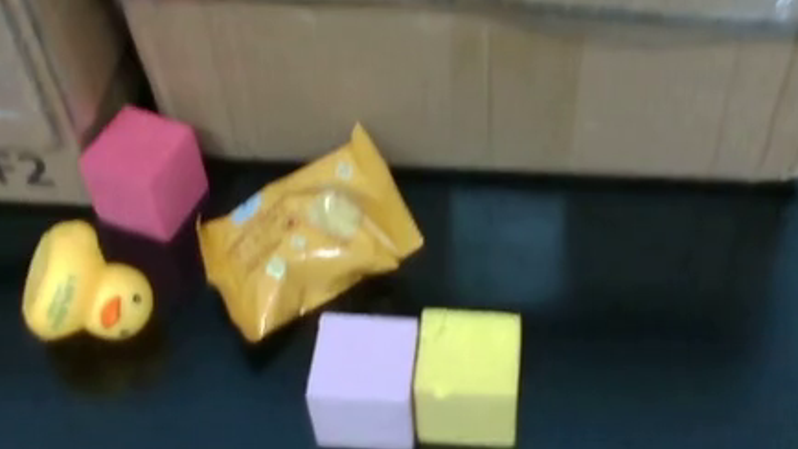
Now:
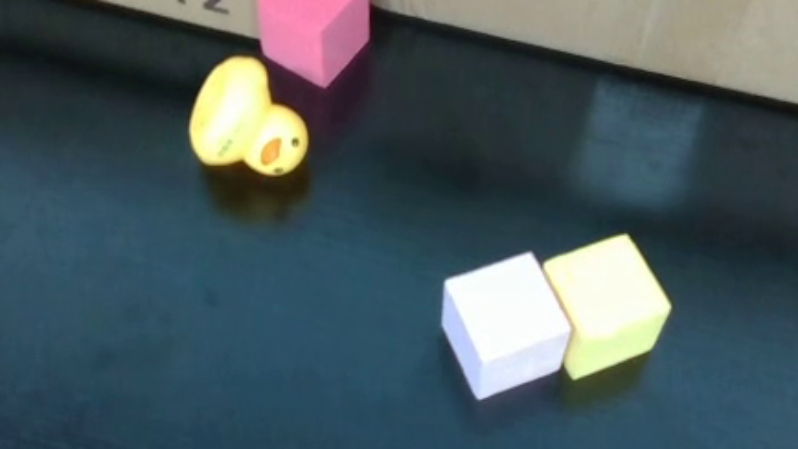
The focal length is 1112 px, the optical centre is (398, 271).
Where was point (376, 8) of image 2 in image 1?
[210, 155]
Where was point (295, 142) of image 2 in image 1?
[137, 299]
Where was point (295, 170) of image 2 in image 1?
[143, 329]
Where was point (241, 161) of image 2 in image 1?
[82, 329]
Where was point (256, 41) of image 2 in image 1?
[89, 207]
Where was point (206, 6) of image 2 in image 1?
[30, 181]
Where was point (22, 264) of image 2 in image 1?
out of view
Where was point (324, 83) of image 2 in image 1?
[166, 237]
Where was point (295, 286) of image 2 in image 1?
out of view
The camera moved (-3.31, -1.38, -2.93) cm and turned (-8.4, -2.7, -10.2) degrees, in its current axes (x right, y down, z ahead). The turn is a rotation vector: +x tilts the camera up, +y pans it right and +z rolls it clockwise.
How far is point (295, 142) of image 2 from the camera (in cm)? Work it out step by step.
Match in image 1: (137, 299)
Lens distortion: small
With the camera's turn undone = (137, 299) rotated by (8.4, 2.7, 10.2) degrees = (203, 94)
Parallax in x = 203 - 295 = -92 px
Pixels from centre = 203 - 398 = -195 px
Depth = (focal length * move right - pixels from centre * move ahead) / parallax = (1112 * (-3.31) - (-195) * (-2.93)) / (-92) = (-3680.72 - 571.35) / (-92) = -4252.07 / (-92) = 46.2 cm
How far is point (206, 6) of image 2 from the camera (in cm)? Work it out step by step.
Match in image 1: (30, 181)
Lens distortion: small
With the camera's turn undone = (30, 181) rotated by (8.4, 2.7, 10.2) degrees = (115, -44)
Parallax in x = 115 - 206 = -91 px
Pixels from centre = 115 - 398 = -283 px
Depth = (focal length * move right - pixels from centre * move ahead) / parallax = (1112 * (-3.31) - (-283) * (-2.93)) / (-91) = (-3680.72 - 829.19) / (-91) = -4509.91 / (-91) = 49.6 cm
